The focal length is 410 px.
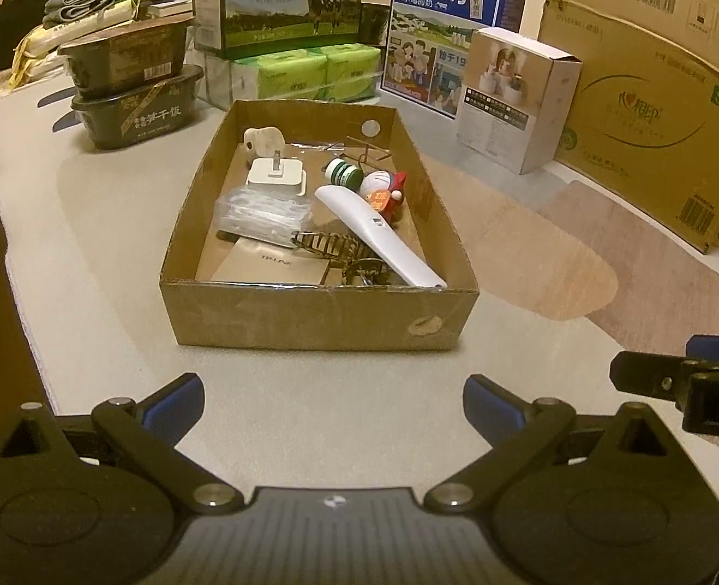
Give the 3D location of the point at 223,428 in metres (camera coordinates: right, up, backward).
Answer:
(-0.087, -0.089, -0.244)

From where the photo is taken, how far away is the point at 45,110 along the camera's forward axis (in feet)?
1.93

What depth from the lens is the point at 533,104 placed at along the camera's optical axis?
47.1 cm

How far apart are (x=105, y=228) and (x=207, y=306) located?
0.706 feet

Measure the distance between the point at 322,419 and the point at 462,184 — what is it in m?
0.36

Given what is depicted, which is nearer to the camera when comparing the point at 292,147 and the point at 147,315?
the point at 147,315

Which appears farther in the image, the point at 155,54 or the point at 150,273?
the point at 155,54

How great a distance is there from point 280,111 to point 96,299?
0.32 meters

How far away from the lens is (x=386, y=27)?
669 millimetres

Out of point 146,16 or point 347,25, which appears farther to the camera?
point 146,16

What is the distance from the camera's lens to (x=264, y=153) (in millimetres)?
441

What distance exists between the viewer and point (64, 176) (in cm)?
42.7

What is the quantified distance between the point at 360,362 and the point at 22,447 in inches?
9.62

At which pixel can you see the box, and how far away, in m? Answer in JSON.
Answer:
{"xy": [318, 308], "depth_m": 0.260}

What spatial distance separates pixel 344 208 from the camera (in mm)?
343

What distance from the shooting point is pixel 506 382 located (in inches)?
11.63

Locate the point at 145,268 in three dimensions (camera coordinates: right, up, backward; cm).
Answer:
(-19.3, 2.1, -33.1)

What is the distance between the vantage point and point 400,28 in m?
0.63
